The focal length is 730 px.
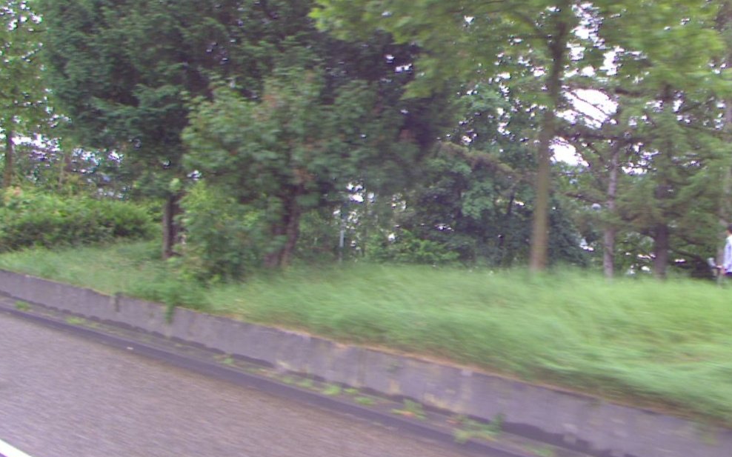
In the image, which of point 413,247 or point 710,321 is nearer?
point 710,321

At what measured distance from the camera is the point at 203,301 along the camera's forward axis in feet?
35.9

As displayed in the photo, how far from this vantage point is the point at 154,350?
1059 cm

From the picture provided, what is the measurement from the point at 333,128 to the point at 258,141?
1.08m

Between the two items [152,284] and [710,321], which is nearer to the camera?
[710,321]

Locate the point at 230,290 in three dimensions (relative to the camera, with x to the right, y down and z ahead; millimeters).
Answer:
(-2023, 934, 11554)

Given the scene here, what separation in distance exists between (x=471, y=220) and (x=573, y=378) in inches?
948

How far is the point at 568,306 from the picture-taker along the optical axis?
7946mm

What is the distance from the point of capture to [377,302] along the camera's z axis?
916 centimetres

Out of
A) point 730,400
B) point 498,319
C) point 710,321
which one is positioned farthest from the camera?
point 498,319

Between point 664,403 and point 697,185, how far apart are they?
43.2 ft

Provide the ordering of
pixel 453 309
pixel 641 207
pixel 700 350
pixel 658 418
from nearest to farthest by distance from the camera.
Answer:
pixel 658 418 < pixel 700 350 < pixel 453 309 < pixel 641 207

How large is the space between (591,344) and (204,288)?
711cm

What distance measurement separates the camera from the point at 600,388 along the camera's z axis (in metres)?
6.31

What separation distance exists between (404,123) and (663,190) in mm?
10793

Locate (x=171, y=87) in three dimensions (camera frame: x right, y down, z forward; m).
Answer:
(-3.11, -2.18, 12.78)

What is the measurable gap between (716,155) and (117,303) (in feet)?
48.5

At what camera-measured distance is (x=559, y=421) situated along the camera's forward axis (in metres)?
6.48

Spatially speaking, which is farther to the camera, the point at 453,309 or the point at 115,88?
the point at 115,88

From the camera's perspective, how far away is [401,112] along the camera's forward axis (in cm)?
1358

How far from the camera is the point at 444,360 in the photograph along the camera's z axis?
304 inches

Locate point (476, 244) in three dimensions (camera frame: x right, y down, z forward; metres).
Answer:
(4.62, 0.62, 30.06)

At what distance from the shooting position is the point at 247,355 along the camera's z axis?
9867 millimetres
